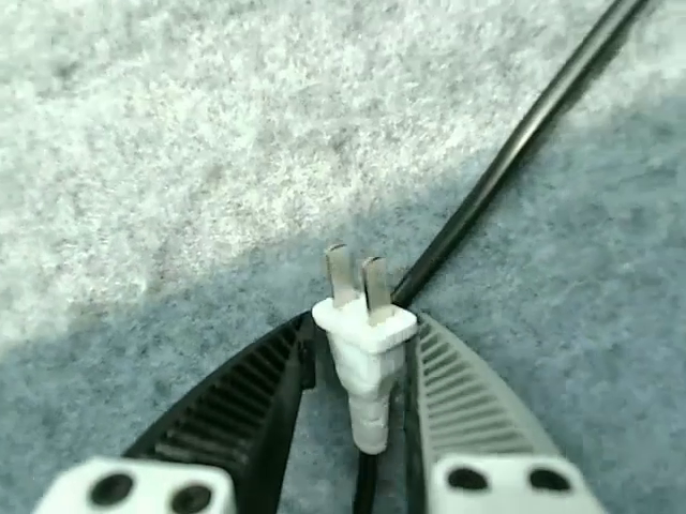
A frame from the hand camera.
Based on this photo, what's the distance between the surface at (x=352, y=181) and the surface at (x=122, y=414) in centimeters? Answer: 9.6 centimetres
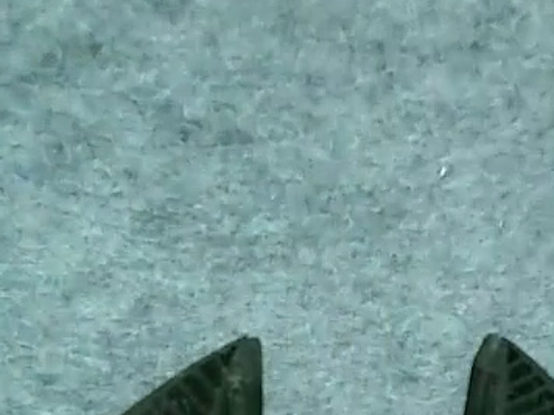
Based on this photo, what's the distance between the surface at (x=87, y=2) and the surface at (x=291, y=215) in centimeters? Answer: 6.1 centimetres
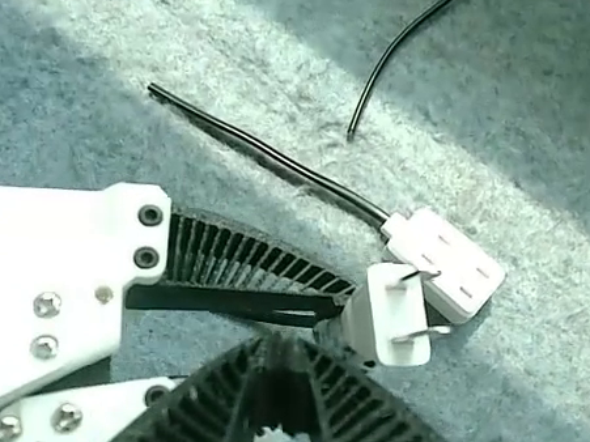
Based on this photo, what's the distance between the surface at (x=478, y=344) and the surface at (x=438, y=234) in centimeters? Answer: 5.3 centimetres
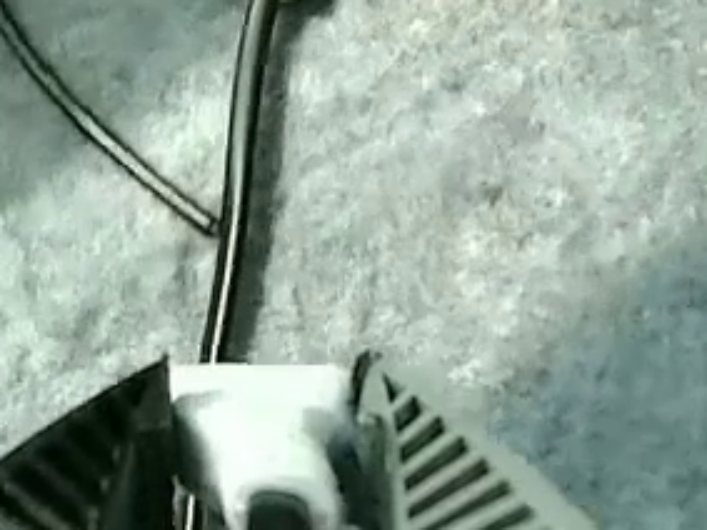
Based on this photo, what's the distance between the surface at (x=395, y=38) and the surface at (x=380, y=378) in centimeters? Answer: 9.1 centimetres
